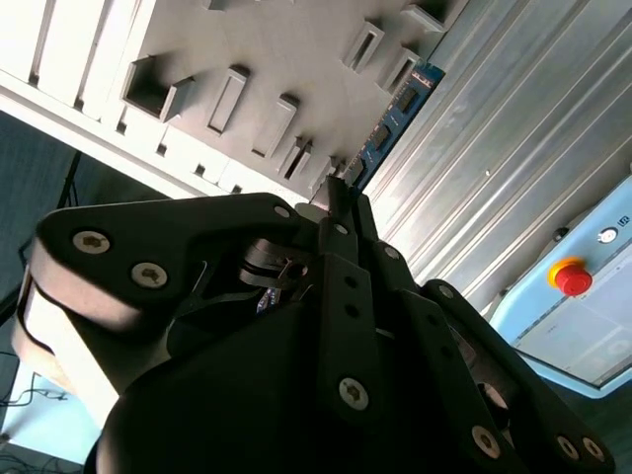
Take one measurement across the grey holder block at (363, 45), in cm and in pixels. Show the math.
Real size: about 3.6 cm
Edges: (350, 67), (376, 26)
Size in pixels = sqrt((376 - 350)^2 + (67 - 26)^2) = 49 px
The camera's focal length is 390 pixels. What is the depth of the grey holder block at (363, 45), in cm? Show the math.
Depth = focal length * real size / size in pixels = 390 * 3.6 / 49 = 28.7 cm
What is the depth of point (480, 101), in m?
0.340
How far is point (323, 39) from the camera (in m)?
0.312
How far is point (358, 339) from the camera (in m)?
0.080
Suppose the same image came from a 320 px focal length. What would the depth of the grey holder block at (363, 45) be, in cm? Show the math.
Depth = focal length * real size / size in pixels = 320 * 3.6 / 49 = 23.5 cm
